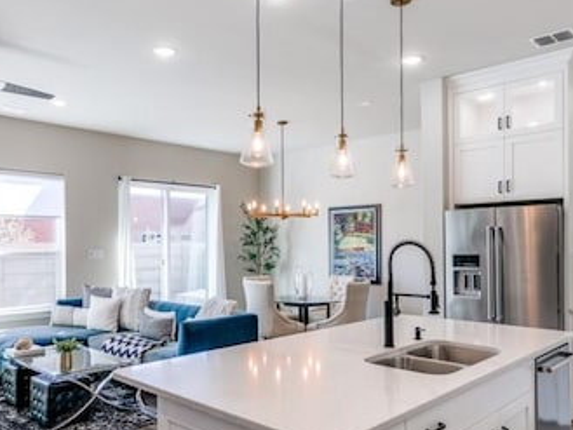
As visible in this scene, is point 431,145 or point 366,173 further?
point 366,173

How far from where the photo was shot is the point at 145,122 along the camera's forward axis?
624 centimetres

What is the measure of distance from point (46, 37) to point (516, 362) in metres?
3.58

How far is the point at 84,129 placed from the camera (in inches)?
255

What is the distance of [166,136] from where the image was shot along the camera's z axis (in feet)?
23.0

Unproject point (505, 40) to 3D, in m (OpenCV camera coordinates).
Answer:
(1.59, -1.27, 3.99)

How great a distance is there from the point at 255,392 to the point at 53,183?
5358 millimetres

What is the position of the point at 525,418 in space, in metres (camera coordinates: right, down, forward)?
(1.13, 0.98, 2.52)

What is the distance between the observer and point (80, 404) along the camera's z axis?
4.03 m

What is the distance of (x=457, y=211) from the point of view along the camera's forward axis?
456 centimetres

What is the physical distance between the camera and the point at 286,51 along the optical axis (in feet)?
13.3

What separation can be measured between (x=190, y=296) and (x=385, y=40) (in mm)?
5051

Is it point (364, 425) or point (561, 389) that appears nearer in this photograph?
point (364, 425)

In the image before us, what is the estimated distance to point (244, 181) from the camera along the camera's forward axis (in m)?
8.55

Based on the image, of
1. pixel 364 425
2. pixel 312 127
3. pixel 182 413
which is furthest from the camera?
pixel 312 127

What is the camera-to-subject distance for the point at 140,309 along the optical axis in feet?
18.4

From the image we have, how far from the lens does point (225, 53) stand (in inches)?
160

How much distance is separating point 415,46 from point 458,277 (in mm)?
1920

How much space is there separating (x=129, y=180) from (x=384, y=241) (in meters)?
3.56

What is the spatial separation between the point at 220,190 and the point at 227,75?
3615 millimetres

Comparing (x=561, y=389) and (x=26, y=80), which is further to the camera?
(x=26, y=80)

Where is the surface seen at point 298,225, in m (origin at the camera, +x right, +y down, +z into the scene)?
(0.17, 0.18, 8.24)

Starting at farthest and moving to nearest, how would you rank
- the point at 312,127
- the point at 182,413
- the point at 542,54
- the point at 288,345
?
the point at 312,127
the point at 542,54
the point at 288,345
the point at 182,413
